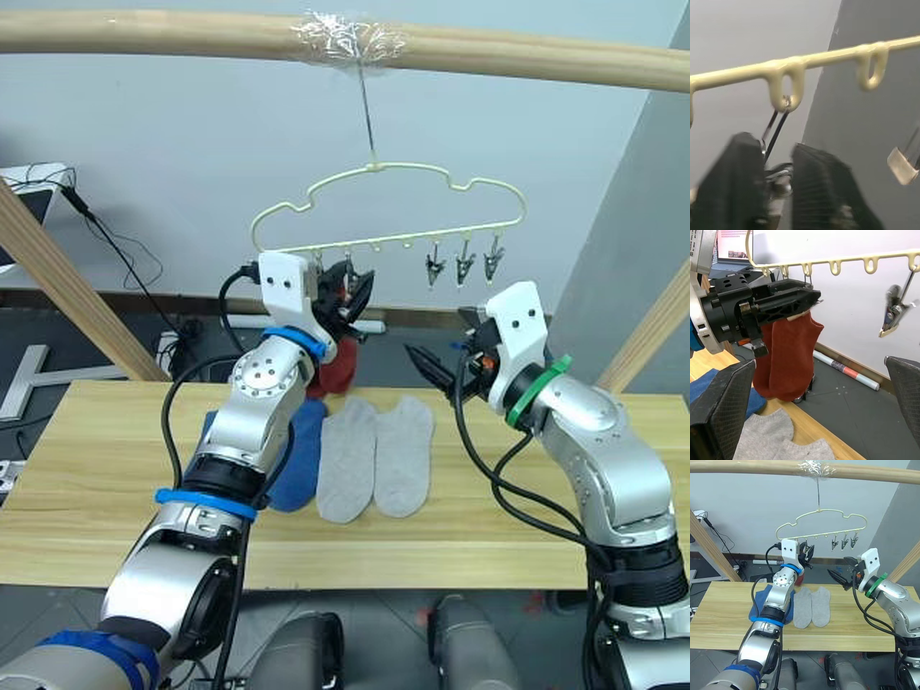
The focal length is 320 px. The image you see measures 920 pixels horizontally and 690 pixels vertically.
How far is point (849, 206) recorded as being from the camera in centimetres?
7.4

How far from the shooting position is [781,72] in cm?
13.7

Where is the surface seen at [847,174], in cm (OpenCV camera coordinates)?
(1.1, 1.6, 8.5)

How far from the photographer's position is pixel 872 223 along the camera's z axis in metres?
0.072

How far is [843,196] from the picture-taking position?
0.077 m

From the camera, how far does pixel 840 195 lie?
76 mm

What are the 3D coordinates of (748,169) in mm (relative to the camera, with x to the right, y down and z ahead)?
(-14, 14, 78)

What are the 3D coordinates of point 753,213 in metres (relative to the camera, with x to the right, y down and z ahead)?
(-0.011, 0.022, 0.068)

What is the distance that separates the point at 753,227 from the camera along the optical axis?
0.067 m

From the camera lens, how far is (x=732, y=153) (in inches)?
3.27

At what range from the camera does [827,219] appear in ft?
0.243

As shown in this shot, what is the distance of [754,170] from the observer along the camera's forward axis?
7.9cm
